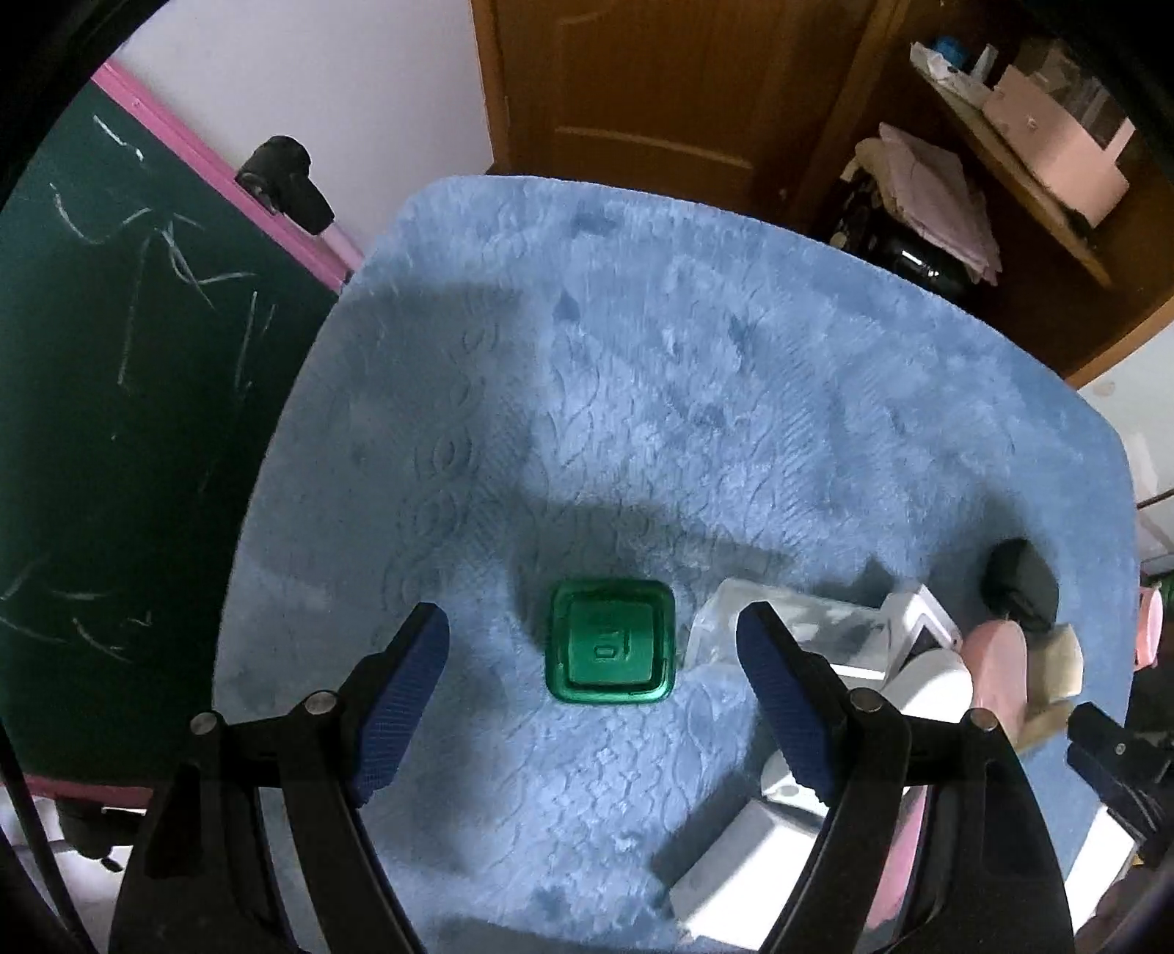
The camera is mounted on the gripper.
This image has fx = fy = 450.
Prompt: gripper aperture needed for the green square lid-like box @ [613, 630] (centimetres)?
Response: Probably around 3.6cm.

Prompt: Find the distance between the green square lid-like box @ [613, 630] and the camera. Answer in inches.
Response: The depth is 4.8in.

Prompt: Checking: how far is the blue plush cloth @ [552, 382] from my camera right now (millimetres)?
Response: That's 182mm.

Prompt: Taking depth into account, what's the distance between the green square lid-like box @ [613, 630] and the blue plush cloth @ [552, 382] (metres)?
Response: It's about 0.106m.

